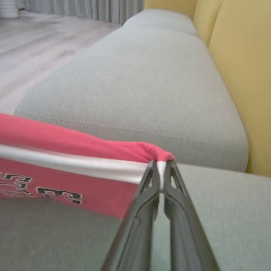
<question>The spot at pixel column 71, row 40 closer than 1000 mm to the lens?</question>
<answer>No.</answer>
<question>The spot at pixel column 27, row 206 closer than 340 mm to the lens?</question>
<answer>Yes.</answer>
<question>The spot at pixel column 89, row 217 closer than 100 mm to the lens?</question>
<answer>No.</answer>
